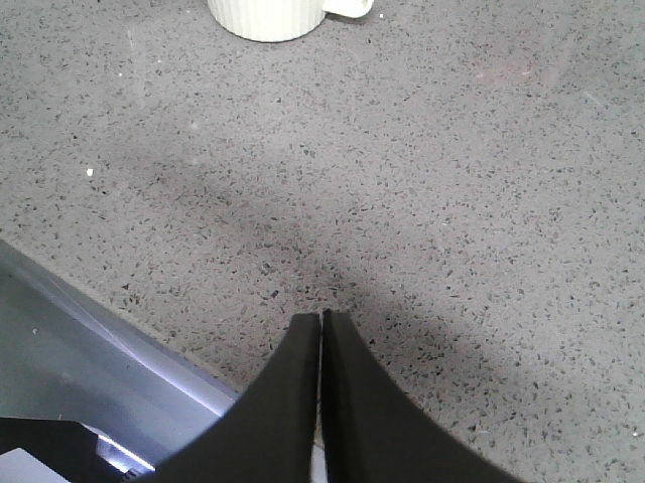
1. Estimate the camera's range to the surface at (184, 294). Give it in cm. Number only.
21.8
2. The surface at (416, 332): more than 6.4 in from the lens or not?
Yes
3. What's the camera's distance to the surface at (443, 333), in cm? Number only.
21.5
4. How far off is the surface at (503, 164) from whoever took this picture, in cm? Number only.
26.1
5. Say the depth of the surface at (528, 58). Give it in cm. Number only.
30.0
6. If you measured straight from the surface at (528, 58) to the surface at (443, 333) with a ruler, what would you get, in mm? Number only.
185
